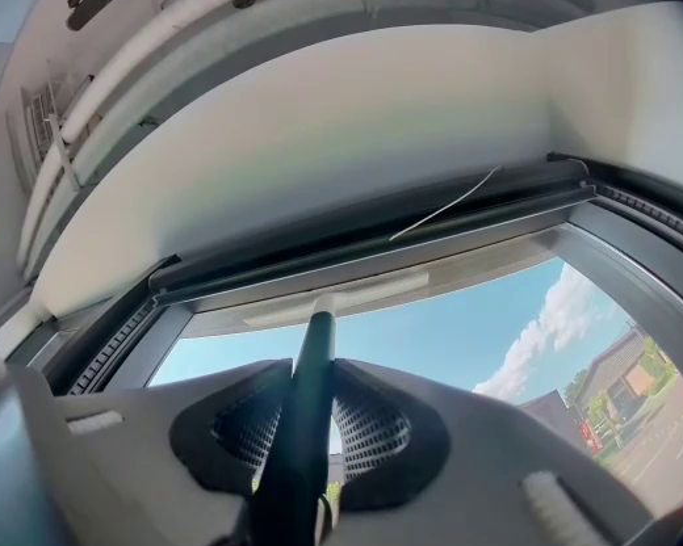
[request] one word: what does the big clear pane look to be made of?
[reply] Glass
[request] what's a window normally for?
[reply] letting in light and seeing out
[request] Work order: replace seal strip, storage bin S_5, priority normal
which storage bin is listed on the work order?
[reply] bin S_5
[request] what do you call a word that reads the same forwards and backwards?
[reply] It's called a palindrome.
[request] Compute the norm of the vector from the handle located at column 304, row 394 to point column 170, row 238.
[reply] About 448 mm
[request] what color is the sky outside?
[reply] light blue with white clouds
